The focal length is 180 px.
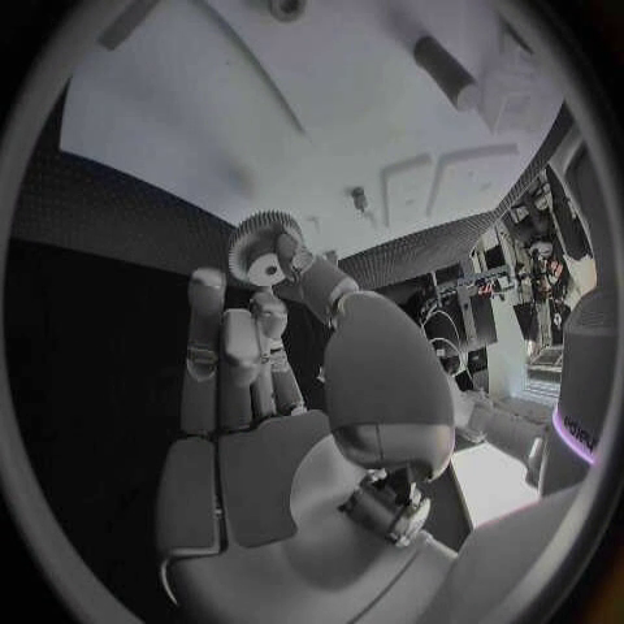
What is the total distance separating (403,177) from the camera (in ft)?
0.456

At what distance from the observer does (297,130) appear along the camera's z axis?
0.316 ft

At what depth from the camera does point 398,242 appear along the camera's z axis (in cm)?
30.8

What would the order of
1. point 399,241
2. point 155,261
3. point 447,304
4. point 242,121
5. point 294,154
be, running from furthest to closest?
point 447,304 → point 399,241 → point 155,261 → point 294,154 → point 242,121

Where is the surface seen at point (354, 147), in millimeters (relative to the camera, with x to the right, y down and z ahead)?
(37, -105, 114)

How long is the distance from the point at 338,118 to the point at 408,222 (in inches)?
7.90

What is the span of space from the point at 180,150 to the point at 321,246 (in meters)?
0.220

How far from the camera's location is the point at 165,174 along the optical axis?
9.4cm

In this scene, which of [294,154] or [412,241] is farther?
[412,241]

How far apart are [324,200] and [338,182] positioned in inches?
1.04

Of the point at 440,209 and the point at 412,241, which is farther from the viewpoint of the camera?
the point at 412,241

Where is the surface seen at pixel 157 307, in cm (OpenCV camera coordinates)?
(-27.1, -0.7, 25.2)

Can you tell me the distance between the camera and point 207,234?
0.189 m

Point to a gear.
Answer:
(267, 247)

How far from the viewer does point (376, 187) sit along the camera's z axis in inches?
6.34

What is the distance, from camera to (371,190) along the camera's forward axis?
16.4cm

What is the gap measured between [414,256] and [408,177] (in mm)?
316

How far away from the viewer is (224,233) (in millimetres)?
197
